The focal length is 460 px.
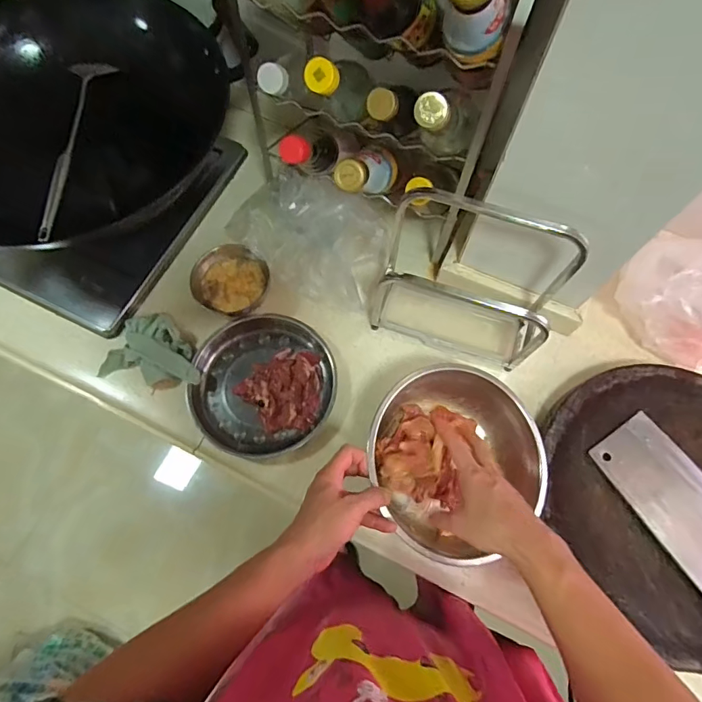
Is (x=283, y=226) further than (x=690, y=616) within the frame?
Yes

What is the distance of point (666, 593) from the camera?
1.760ft

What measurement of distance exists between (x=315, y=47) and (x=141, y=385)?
0.556 meters

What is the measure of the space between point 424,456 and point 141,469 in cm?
114.2

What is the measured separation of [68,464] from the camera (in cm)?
151.9

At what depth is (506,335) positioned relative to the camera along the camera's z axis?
2.205ft

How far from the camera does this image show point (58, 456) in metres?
1.528

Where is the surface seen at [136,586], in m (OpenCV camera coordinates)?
(-0.623, 0.684, 1.328)

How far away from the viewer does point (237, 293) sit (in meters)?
0.691

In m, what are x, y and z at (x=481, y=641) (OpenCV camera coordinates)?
(0.124, 0.277, 0.436)

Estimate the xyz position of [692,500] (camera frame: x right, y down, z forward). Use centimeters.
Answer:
(42.8, 18.8, 57.3)

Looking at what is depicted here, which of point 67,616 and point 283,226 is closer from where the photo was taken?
point 283,226

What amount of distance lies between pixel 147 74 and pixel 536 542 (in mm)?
837

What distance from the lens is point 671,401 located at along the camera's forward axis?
0.619m

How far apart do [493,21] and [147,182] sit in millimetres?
573

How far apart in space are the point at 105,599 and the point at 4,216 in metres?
1.111

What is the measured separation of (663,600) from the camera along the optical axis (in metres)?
0.535

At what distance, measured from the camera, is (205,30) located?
2.186 ft

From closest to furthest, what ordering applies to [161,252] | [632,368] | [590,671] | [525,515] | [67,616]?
1. [590,671]
2. [525,515]
3. [632,368]
4. [161,252]
5. [67,616]

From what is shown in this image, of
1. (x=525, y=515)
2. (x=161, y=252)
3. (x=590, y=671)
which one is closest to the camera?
(x=590, y=671)

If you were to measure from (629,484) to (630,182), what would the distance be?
381mm

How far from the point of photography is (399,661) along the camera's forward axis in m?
0.364

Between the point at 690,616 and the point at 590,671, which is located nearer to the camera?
the point at 590,671
